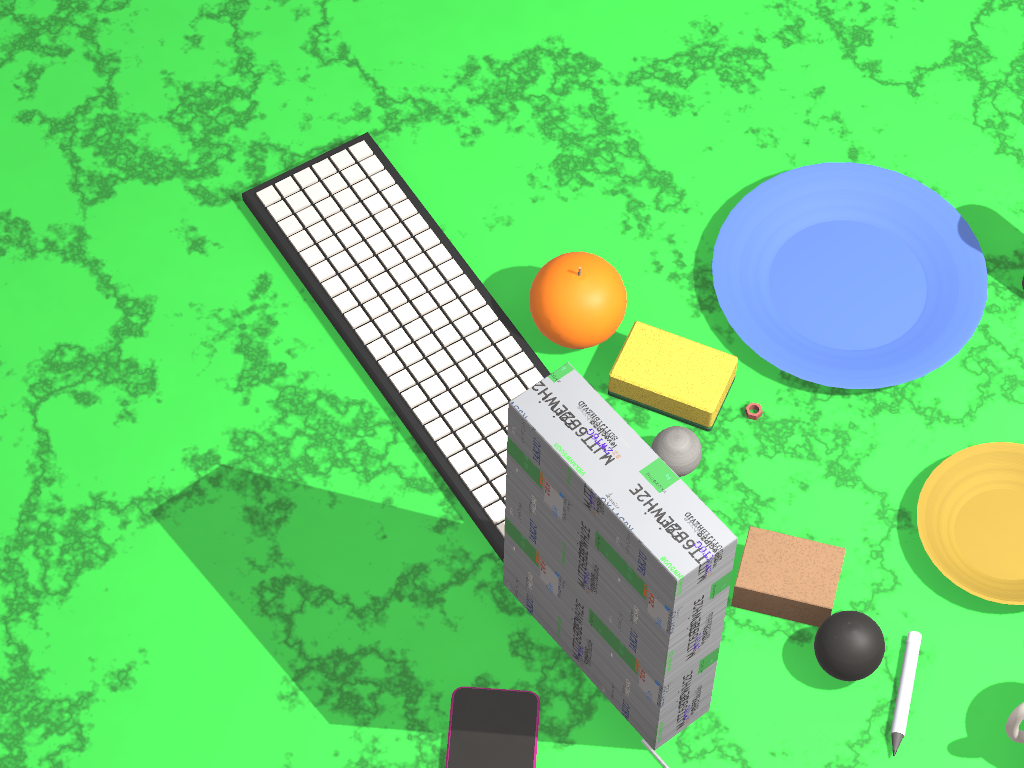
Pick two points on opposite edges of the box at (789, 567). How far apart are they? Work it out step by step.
Real size ≈ 6.7 cm
Edge pixels: (778, 617), (797, 537)
Size in the image = sqrt((797 - 778)^2 + (617 - 537)^2) = 82 px
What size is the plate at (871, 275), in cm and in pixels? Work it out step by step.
Real size ≈ 23.9 cm
Edge pixels: (713, 275), (987, 275)
Size in the image = 987 - 713 = 274 px
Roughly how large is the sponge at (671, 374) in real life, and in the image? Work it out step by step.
Real size ≈ 9.9 cm
Edge pixels: (618, 355), (726, 395)
Size in the image = sqrt((726 - 618)^2 + (395 - 355)^2) = 115 px
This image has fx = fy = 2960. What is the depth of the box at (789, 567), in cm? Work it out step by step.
Distance from the camera = focal length * real size / size in the image = 2960 * 6.7 / 82 = 241.9 cm
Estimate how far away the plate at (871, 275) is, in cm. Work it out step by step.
Distance from the camera = focal length * real size / size in the image = 2960 * 23.9 / 274 = 258.2 cm
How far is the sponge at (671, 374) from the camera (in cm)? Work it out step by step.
Distance from the camera = focal length * real size / size in the image = 2960 * 9.9 / 115 = 254.8 cm
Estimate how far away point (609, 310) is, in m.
2.503
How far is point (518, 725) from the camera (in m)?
2.350
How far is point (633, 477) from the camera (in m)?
2.157
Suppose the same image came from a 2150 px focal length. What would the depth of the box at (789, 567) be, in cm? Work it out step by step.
Distance from the camera = focal length * real size / size in the image = 2150 * 6.7 / 82 = 175.7 cm
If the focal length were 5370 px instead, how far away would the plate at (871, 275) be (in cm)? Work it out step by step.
Distance from the camera = focal length * real size / size in the image = 5370 * 23.9 / 274 = 468.4 cm
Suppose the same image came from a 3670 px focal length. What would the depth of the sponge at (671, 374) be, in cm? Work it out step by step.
Distance from the camera = focal length * real size / size in the image = 3670 * 9.9 / 115 = 315.9 cm
